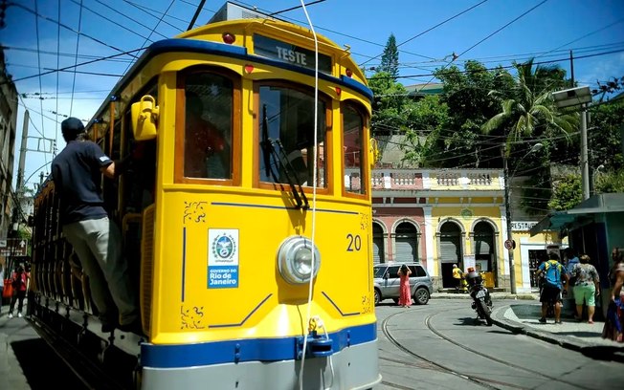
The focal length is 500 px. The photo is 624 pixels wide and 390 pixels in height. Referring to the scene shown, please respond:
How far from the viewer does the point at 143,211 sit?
4129 mm

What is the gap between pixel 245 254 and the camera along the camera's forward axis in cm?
385

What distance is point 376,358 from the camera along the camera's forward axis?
177 inches

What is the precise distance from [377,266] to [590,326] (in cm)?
924

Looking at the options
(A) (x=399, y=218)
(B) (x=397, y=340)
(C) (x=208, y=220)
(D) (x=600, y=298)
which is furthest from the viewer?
(A) (x=399, y=218)

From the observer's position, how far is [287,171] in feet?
14.0

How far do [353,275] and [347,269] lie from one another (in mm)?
102

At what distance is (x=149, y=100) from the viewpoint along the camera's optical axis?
12.8 feet

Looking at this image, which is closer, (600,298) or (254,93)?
(254,93)

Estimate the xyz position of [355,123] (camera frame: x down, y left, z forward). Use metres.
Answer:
(-0.72, -0.44, 4.98)

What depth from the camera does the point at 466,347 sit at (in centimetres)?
896

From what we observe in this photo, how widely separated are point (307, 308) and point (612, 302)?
6.93 metres

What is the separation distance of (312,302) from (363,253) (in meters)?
0.81

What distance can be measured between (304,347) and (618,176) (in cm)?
2741

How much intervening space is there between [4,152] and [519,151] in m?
27.3

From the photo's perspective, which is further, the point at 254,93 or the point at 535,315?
the point at 535,315

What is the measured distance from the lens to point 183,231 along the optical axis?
145 inches

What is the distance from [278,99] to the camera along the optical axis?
4.32m

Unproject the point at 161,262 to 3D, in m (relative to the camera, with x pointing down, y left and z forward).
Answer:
(0.49, 1.11, 3.64)

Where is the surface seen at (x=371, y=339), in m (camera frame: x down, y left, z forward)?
(1.31, -0.54, 4.48)

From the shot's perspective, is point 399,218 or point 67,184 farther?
point 399,218

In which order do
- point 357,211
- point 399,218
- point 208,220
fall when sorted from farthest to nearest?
1. point 399,218
2. point 357,211
3. point 208,220

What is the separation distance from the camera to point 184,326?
362 cm
